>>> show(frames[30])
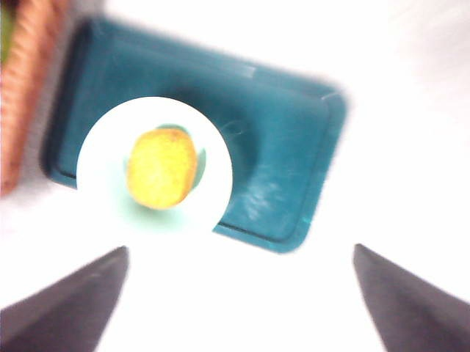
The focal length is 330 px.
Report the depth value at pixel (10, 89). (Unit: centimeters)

about 25.9 cm

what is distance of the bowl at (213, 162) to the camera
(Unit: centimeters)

about 27.8 cm

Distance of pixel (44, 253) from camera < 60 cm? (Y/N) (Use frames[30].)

Y

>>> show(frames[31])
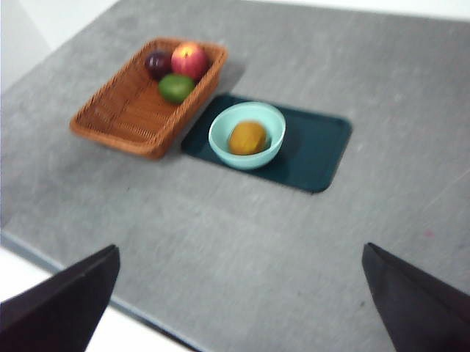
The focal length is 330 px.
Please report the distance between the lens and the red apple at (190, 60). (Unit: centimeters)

about 61.9 cm

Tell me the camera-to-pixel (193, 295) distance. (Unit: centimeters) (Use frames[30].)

about 31.9 cm

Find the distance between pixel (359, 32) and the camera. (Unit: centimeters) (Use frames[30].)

about 29.3 cm

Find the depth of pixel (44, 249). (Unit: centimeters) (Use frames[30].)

about 32.9 cm

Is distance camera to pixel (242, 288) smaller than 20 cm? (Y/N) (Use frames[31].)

N

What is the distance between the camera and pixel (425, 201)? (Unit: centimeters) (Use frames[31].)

about 46.3 cm

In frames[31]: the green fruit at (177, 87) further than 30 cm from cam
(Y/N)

Y

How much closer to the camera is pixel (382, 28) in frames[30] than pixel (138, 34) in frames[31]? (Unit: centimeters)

55.6 cm

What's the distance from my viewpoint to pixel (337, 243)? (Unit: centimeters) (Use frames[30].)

about 30.6 cm

